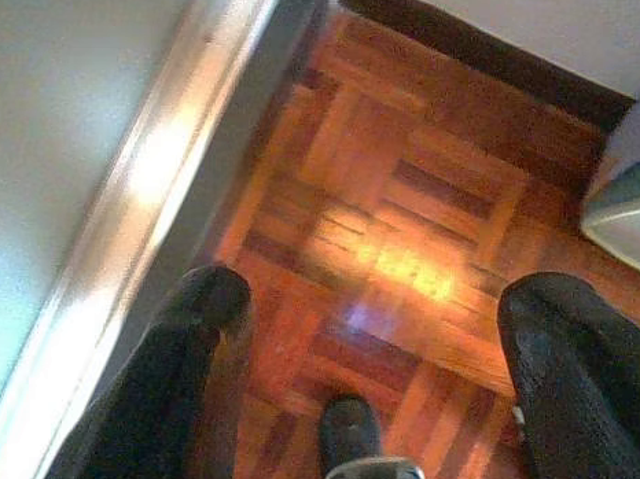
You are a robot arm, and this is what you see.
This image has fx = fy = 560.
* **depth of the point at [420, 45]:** 68.5 centimeters.
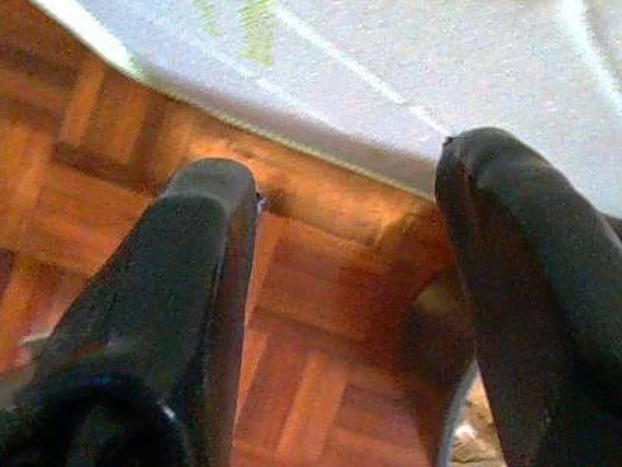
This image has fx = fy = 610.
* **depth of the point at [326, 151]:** 64.1 centimeters.
